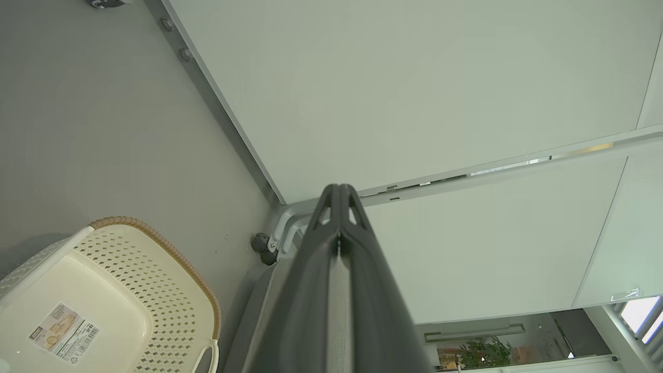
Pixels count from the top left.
I'm checking: pixel (583, 290) further than 2.6 m from the camera? Return a boolean.
Answer:
false
Can you tell how far pixel (70, 65) is from the camera? Roughly is fine.
Answer:
0.44 m
Estimate how far from the lens pixel (101, 275) is. Roughly is fine.
Answer:
0.41 m
whether pixel (473, 49) is farther from the viewer than pixel (440, 113)
Return a boolean.
Answer:
false
How far is pixel (378, 111) to pixel (70, 65)? Roughly is fine.
Answer:
0.68 m
